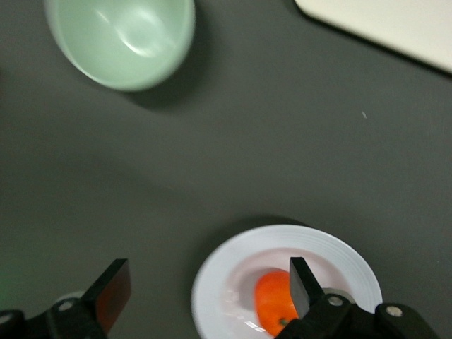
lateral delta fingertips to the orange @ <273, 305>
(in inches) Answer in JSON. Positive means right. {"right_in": 2.4}
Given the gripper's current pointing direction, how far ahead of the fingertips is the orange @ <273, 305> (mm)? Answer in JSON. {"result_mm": 137}
